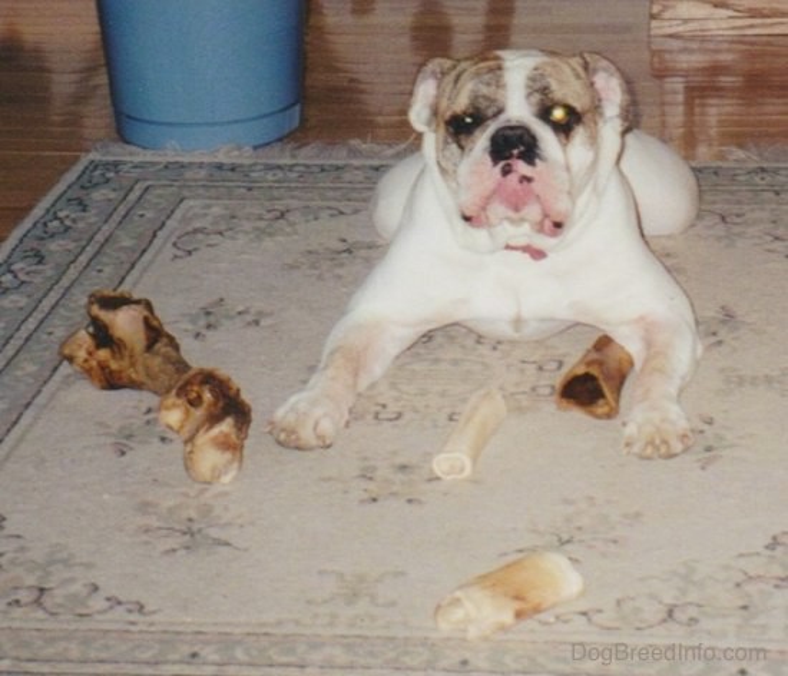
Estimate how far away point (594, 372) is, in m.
3.603
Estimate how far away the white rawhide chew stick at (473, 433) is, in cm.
339.6
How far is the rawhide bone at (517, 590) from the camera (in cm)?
283.7
